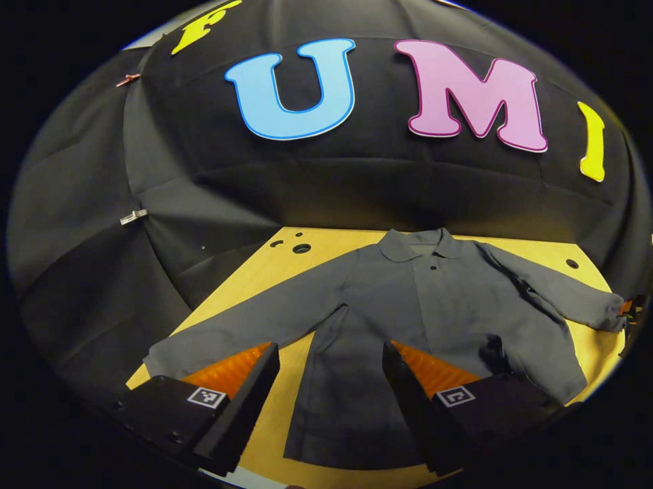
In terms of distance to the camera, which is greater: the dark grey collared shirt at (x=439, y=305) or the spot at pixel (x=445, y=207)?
It's the spot at pixel (x=445, y=207).
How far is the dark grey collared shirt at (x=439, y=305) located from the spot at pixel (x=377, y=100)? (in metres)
That's roughly 0.475 m.
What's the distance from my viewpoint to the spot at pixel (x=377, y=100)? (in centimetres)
I'd estimate 35.1 cm.
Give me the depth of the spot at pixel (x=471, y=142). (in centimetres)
That's 35.0 cm.
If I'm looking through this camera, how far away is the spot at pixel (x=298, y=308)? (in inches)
Depth: 15.0 in.
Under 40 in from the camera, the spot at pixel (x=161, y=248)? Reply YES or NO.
YES.
